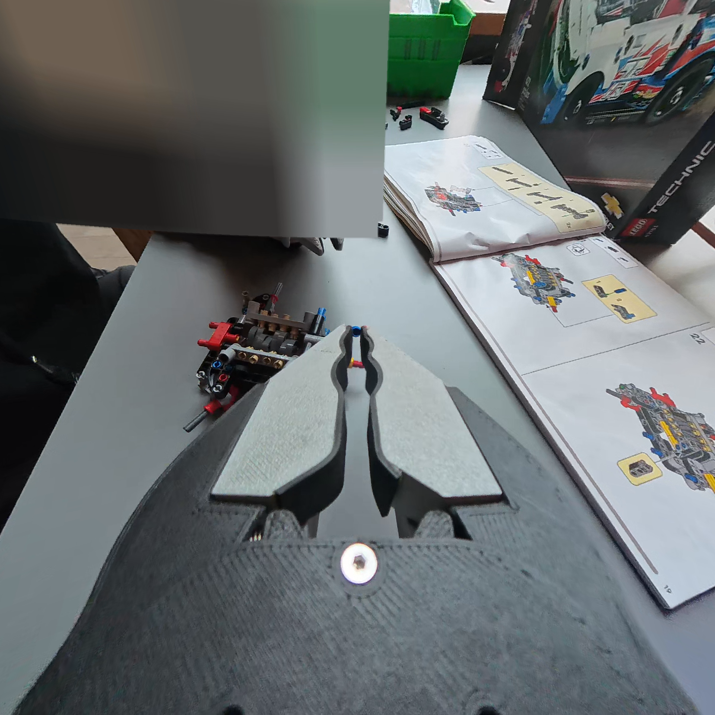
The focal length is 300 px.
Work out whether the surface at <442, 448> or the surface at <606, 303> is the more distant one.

the surface at <606, 303>

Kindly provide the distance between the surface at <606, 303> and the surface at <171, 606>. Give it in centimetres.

33.2cm

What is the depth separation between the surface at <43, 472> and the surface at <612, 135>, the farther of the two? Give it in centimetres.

13.8cm

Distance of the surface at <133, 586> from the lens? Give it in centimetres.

5.0cm

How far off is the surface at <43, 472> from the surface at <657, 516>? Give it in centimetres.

35.4cm

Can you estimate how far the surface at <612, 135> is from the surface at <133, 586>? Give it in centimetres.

48.9cm

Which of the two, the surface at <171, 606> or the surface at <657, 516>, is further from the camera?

the surface at <657, 516>

